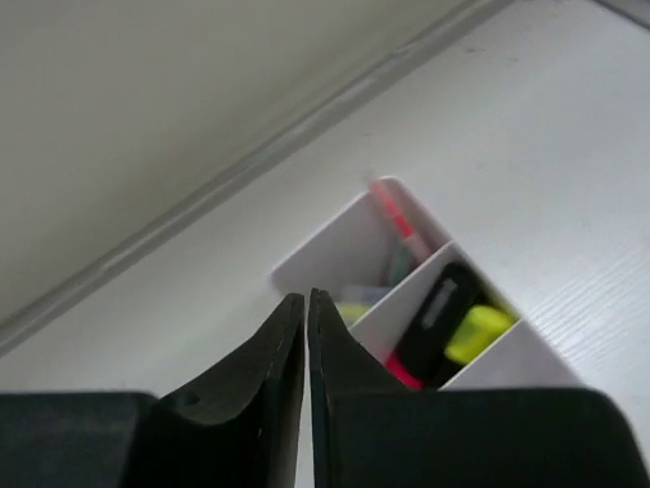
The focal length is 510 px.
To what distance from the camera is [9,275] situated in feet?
1.655

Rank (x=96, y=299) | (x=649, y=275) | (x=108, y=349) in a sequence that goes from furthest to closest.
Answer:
(x=96, y=299) → (x=108, y=349) → (x=649, y=275)

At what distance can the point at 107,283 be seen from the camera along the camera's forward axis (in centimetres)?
51.8

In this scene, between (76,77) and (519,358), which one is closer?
(519,358)

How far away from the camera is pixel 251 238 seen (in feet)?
1.561

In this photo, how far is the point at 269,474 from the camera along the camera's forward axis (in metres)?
0.059

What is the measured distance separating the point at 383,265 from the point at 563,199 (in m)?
0.169

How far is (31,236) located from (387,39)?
1.325 feet

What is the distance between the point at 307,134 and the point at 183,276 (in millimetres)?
188

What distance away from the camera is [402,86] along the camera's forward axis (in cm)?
50.1

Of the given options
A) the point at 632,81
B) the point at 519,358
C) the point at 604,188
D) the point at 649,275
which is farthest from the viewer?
the point at 632,81

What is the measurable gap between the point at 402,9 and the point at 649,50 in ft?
0.733

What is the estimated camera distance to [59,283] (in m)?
0.544

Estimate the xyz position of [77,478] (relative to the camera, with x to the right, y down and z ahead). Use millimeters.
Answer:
(-15, 14, 31)

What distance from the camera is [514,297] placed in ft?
1.191

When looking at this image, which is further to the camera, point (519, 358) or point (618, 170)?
point (618, 170)

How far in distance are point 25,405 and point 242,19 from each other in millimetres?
445

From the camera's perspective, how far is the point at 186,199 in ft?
1.765

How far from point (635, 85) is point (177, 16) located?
1.229 ft

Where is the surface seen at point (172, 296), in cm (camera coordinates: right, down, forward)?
(-14.2, 4.9, 47.5)

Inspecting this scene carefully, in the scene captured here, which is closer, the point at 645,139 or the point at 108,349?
the point at 645,139

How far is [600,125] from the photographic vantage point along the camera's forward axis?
1.325ft

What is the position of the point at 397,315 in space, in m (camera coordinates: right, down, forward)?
(0.041, 0.040, 0.286)
